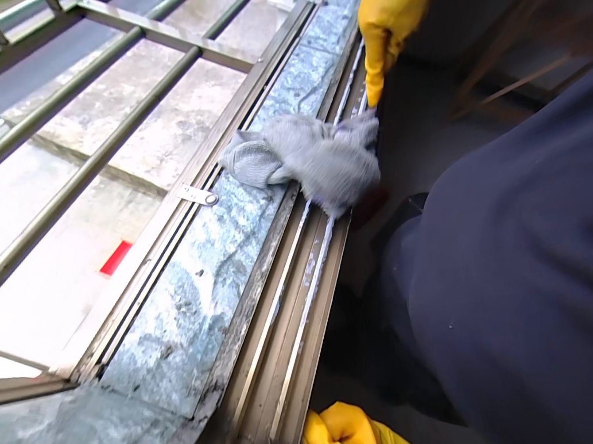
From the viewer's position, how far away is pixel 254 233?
0.310 metres

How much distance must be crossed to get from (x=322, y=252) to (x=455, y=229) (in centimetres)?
13.5

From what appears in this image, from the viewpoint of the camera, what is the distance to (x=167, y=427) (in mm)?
192

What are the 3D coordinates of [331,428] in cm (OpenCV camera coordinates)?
(3.3, 19.2, 24.1)

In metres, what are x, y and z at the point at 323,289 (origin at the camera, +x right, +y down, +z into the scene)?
(0.029, 0.075, 0.287)

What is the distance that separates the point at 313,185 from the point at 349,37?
0.459 m

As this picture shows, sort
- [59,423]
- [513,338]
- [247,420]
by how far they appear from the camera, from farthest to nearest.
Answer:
[247,420] > [513,338] > [59,423]

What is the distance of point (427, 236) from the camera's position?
23.9cm

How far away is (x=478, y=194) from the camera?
213 mm

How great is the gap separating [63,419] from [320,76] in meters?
0.518

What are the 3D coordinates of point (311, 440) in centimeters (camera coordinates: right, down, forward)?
(1.2, 18.2, 21.6)

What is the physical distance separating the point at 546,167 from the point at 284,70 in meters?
0.411

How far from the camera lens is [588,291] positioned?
0.155m

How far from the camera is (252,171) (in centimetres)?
31.4

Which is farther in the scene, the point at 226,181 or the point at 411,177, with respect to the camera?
the point at 411,177

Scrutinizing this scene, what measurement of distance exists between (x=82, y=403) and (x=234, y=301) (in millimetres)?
133

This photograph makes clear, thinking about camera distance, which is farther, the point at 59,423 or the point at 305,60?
the point at 305,60

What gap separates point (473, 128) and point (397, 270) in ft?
7.016

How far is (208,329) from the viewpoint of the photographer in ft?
0.839

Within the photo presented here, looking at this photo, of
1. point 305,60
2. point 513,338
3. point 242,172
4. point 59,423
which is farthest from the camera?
point 305,60

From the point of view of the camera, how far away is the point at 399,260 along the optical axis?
34.6 centimetres

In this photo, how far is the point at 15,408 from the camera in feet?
0.485

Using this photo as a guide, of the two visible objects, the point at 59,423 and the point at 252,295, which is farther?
the point at 252,295
